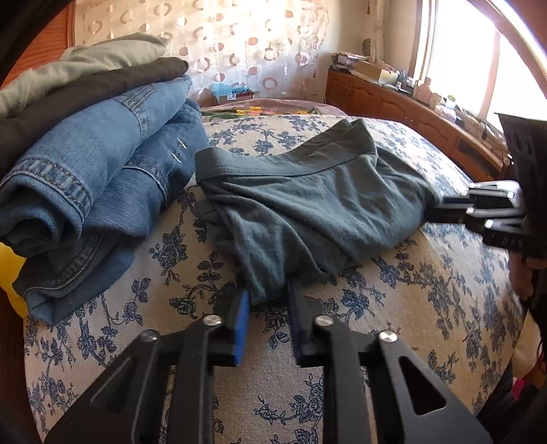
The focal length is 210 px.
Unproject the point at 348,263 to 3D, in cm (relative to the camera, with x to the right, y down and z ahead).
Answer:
(5.2, 2.2, 12.9)

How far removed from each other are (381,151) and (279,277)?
173 mm

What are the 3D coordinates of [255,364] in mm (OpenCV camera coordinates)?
(-7, 74, 98)

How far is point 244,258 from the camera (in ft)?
0.360

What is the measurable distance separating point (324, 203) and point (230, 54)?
6.563 ft

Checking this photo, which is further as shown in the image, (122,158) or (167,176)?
(167,176)

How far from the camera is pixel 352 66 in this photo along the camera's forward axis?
4.719ft

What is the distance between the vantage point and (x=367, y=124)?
341 millimetres

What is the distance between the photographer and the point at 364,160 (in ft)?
0.533

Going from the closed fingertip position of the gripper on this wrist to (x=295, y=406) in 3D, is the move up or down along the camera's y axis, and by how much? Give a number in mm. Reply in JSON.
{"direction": "down", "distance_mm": 60}

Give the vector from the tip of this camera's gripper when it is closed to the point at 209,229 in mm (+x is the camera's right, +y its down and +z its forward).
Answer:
(-44, -35, 26)

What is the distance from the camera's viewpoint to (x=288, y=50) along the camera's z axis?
1.424 meters

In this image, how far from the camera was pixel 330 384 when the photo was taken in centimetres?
4.7

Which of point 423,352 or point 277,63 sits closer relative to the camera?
point 423,352

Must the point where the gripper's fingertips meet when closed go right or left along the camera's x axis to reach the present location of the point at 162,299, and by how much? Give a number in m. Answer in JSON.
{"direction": "left", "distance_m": 0.068}

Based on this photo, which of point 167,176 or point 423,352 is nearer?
point 423,352

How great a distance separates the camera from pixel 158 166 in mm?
137

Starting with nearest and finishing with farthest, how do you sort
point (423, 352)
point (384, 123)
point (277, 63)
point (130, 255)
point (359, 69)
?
point (423, 352), point (130, 255), point (384, 123), point (359, 69), point (277, 63)

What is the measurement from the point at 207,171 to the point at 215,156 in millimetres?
14

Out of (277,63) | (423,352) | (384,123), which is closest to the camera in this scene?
(423,352)

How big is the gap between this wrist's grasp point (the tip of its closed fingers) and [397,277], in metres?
0.098

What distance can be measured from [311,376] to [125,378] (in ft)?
0.302

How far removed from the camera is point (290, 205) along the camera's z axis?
12.6cm

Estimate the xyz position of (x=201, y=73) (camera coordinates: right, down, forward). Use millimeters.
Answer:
(-589, -1371, 1420)

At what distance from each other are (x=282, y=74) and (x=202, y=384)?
2.181 metres

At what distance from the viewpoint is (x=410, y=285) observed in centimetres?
13.1

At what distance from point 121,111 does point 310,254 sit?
14.5 cm
